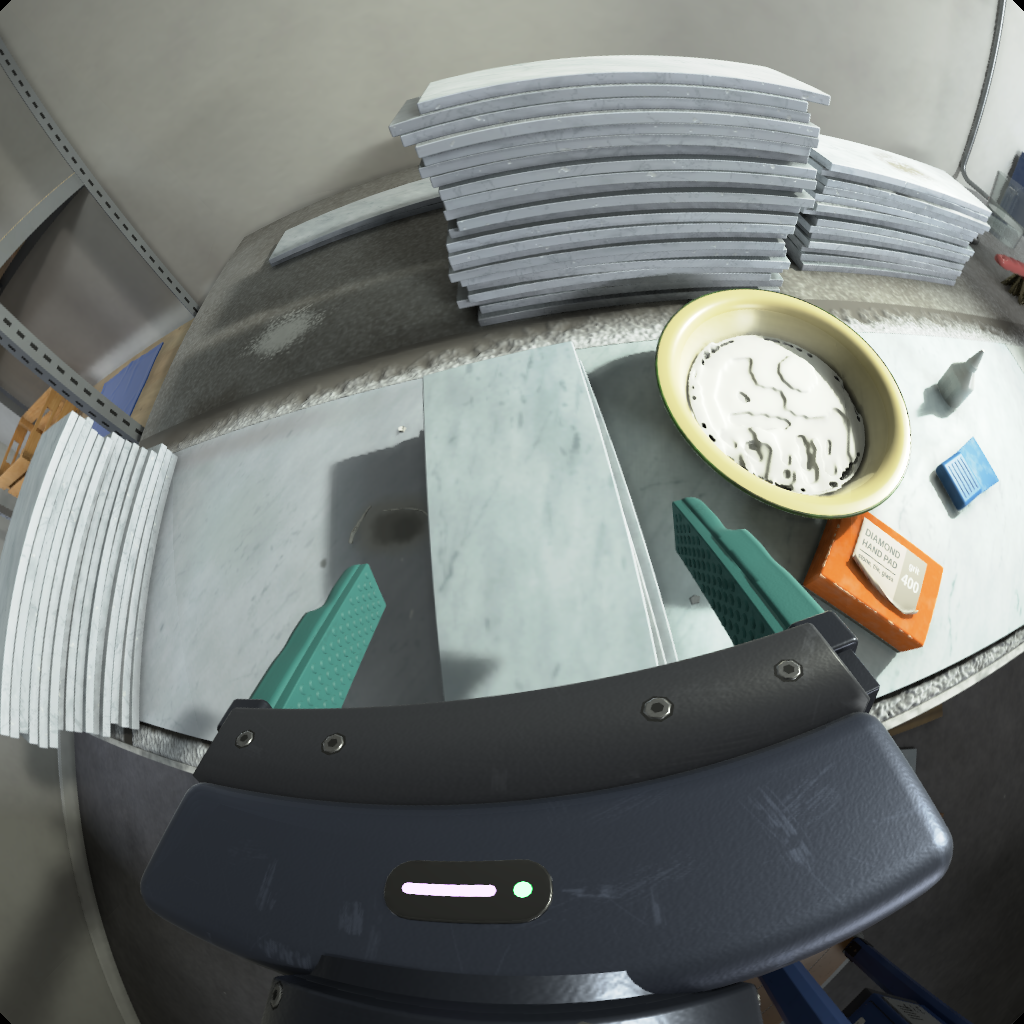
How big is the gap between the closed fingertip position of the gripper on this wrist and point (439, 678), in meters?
0.142

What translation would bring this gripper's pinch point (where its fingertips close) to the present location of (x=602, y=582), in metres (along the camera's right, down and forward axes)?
(0.040, 0.017, 0.048)

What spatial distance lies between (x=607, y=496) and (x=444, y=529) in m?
0.087

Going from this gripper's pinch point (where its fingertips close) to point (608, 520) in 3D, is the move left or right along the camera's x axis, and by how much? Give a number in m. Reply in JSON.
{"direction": "right", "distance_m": 0.045}

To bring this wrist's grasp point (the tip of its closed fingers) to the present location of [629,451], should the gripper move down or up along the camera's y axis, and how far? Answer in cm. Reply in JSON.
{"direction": "up", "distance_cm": 5.8}

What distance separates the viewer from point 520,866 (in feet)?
0.117

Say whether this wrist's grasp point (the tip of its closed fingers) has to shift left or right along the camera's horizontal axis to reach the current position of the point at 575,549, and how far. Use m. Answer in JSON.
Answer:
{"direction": "right", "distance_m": 0.028}

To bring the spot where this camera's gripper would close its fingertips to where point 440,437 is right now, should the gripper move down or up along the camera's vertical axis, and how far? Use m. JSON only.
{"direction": "up", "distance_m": 0.060}

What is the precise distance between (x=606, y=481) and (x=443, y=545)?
0.299 ft

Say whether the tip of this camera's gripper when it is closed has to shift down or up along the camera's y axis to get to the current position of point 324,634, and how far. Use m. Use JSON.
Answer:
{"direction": "down", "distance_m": 0.019}

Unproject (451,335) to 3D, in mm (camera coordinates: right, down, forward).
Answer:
(-58, -168, 385)

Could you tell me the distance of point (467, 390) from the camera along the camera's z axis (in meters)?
0.262

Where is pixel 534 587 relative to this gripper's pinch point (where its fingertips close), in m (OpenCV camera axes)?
(0.008, 0.020, 0.053)

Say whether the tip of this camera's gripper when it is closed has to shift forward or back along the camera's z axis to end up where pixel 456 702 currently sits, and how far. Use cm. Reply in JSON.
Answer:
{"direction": "back", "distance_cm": 8.8}

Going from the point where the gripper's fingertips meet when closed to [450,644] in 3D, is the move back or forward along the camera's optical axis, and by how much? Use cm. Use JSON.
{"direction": "forward", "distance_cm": 4.9}

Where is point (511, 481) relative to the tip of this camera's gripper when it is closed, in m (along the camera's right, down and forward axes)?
(-0.003, -0.033, 0.078)

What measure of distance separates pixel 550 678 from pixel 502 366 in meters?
0.187

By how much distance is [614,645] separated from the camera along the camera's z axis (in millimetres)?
187

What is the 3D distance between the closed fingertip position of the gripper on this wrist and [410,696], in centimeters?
15.7

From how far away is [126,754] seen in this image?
1.034 m
